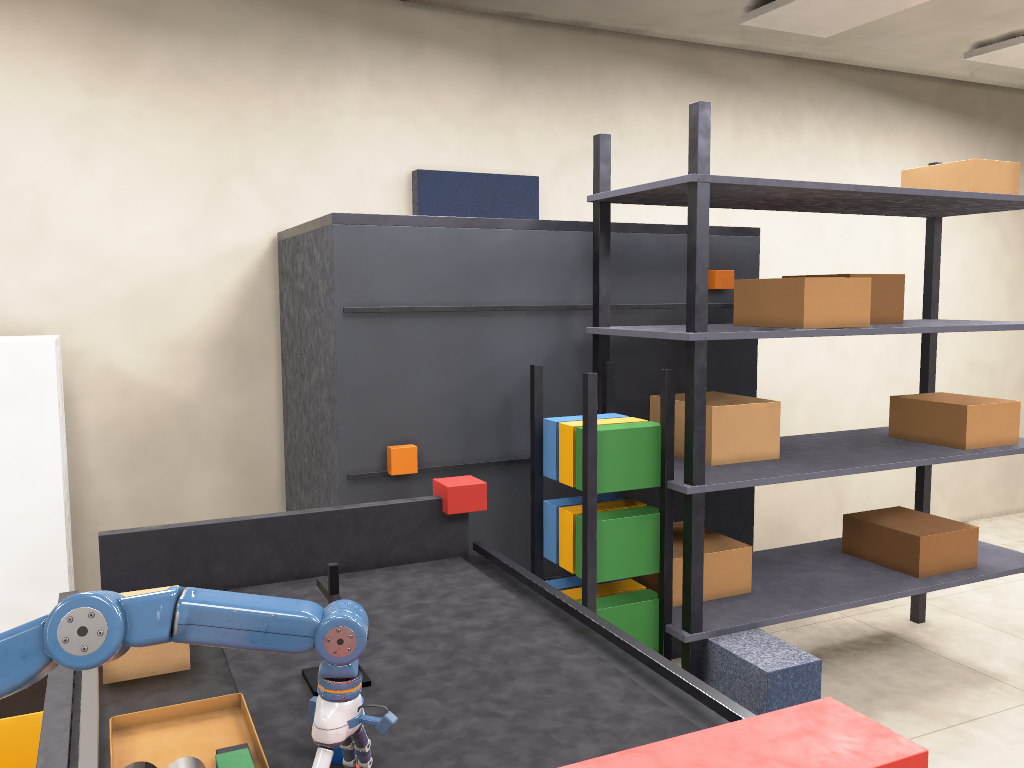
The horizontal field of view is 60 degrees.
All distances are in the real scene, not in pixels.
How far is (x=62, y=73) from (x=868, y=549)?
12.715ft

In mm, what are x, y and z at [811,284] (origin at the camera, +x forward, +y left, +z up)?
(3092, -1054, 350)

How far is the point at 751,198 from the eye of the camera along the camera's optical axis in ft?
10.666

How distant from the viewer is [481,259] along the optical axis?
10.887ft

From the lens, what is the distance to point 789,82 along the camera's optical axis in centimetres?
517.9

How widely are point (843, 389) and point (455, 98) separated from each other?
305.3cm

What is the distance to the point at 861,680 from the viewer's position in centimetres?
364.7

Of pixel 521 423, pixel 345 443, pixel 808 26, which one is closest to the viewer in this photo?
pixel 345 443

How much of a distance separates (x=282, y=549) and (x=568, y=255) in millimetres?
1715

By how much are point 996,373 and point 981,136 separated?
1632 mm

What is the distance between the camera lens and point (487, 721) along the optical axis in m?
1.537

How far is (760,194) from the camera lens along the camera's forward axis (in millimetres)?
3123

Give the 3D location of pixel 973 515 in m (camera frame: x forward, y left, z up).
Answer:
(6.206, -3.259, -0.929)

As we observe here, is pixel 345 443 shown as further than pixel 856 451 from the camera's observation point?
No

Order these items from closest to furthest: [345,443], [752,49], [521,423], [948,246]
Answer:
[345,443]
[521,423]
[752,49]
[948,246]

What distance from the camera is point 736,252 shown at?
12.538 feet

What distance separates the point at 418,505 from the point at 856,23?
3.433 meters

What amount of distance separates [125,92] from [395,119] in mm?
1182

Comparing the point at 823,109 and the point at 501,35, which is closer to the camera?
the point at 501,35

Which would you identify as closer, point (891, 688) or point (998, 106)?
point (891, 688)

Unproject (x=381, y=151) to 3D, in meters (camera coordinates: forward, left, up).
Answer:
(4.183, 0.621, 1.107)

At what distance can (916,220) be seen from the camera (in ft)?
18.756

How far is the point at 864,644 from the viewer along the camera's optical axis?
402.1cm
